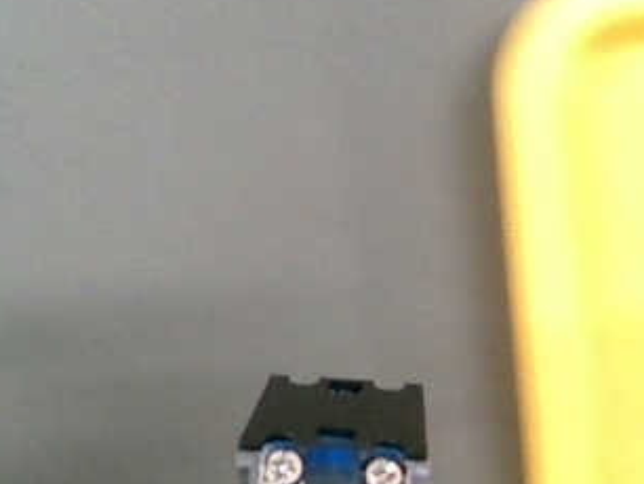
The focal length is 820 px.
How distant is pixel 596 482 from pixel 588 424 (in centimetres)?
2.5

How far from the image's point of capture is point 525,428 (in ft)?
1.002

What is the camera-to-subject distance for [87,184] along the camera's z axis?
0.984 ft

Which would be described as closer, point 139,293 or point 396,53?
point 396,53

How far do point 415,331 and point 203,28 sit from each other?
0.428 feet

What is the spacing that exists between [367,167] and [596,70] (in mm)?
85

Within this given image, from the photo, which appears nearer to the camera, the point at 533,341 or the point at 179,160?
the point at 533,341

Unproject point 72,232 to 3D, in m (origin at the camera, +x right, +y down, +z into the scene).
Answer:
(-0.090, -0.003, 0.304)

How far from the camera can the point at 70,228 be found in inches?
11.95

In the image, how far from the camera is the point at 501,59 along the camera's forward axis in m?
0.281

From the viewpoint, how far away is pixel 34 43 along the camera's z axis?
29.2 centimetres

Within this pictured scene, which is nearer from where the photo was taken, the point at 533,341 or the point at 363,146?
the point at 533,341

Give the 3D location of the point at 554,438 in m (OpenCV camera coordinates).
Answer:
(0.081, 0.068, 0.273)

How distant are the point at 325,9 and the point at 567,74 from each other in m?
0.085

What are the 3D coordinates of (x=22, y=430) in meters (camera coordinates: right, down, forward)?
(-0.117, 0.074, 0.321)

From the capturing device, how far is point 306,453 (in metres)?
0.132

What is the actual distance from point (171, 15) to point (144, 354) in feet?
0.403

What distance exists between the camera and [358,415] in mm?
144

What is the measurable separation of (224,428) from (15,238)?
10.4 centimetres

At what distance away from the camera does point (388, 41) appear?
0.926 feet

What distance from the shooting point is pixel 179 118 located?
29.3 centimetres
